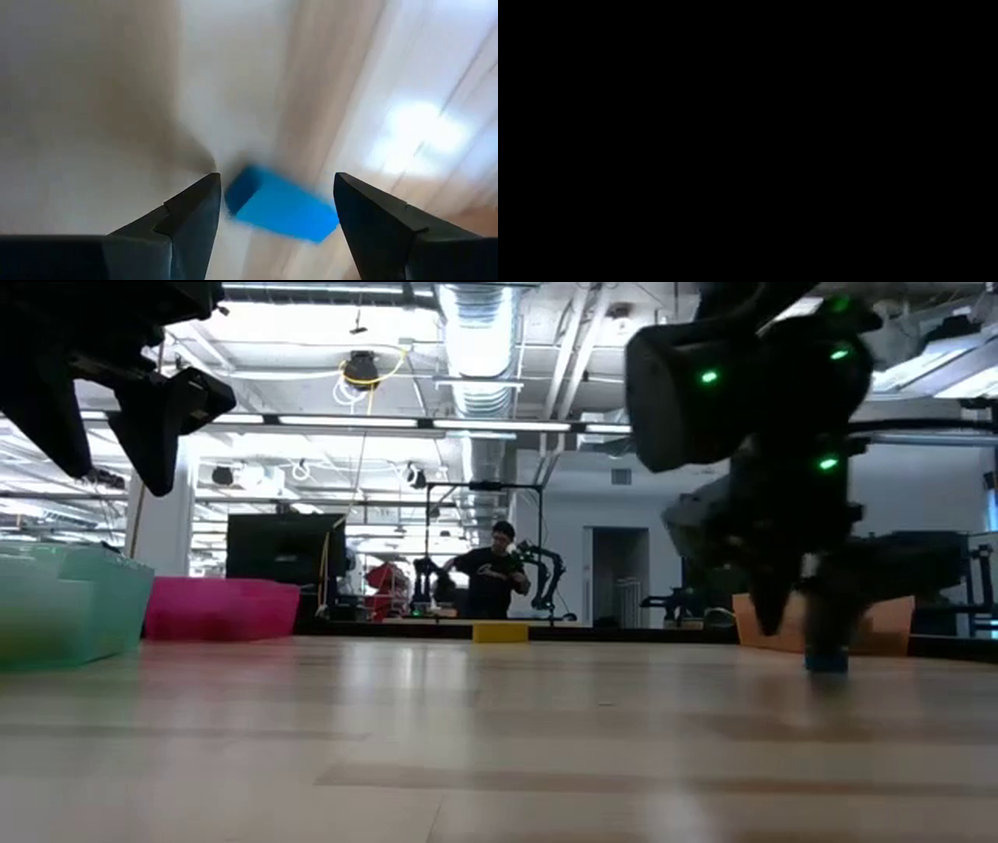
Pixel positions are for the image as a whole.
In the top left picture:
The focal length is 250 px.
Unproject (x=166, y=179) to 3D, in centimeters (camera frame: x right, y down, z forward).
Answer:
(-3.5, 1.5, 10.3)

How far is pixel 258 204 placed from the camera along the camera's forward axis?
11.6cm

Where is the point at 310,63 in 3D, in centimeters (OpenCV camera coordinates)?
(2.3, -3.1, 9.9)

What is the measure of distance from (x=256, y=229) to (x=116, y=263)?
11.7 cm

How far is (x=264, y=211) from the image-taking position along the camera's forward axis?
12.1cm

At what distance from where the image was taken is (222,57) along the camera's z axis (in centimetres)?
8.5

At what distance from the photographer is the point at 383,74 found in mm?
118

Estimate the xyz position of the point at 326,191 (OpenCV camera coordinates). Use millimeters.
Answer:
(46, 31, 155)

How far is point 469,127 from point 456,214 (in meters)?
0.153

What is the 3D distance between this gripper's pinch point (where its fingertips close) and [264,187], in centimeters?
0.7

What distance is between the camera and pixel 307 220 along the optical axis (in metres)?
0.140

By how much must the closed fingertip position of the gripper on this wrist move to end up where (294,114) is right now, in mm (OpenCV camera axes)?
(8, -31, 2)

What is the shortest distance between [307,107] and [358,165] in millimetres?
66

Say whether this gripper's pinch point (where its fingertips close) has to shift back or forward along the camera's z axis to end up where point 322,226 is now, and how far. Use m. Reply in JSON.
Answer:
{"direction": "forward", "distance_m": 0.039}

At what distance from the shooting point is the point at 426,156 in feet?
0.597

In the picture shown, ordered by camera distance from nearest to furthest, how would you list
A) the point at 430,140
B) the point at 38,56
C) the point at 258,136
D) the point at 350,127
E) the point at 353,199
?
the point at 38,56 < the point at 353,199 < the point at 258,136 < the point at 350,127 < the point at 430,140

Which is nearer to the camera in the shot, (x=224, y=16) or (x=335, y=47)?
(x=224, y=16)

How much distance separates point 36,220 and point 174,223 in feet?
0.214

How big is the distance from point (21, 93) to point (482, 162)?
325 mm

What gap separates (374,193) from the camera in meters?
0.083

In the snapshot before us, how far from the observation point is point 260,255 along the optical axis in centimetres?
16.7

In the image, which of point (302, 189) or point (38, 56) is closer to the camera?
point (38, 56)

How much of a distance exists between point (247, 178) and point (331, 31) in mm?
70

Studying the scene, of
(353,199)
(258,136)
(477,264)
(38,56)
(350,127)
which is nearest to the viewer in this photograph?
(477,264)

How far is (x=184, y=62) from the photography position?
0.264ft

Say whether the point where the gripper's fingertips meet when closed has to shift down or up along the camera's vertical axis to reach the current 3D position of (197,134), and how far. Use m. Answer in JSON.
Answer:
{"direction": "up", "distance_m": 0.021}

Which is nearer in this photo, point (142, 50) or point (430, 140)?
point (142, 50)
